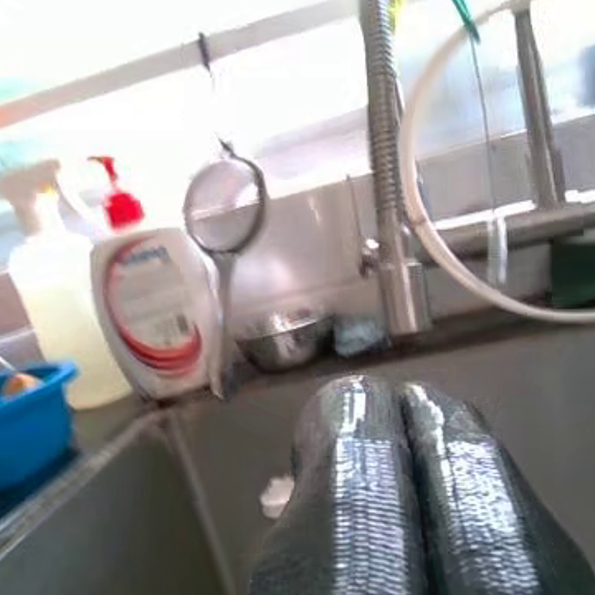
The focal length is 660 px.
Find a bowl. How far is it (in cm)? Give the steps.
Pixel: (281, 342)
Edges: (244, 354), (333, 322)
Size in pixels = √((333 - 244)² + (354 - 322)²) = 95 px
True size ≈ 7.6 cm
Distance from the camera = focal length · true size / size in pixels = 660 · 7.6 / 95 = 52.8 cm
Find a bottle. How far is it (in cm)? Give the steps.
Pixel: (50, 261)
Edges: (21, 171), (99, 405)
Size in pixels = √((99 - 21)² + (405 - 171)²) = 247 px
True size ≈ 20.4 cm
Distance from the camera = focal length · true size / size in pixels = 660 · 20.4 / 247 = 54.5 cm
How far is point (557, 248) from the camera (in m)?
0.51
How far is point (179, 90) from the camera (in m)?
0.57
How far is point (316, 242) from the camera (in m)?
0.56
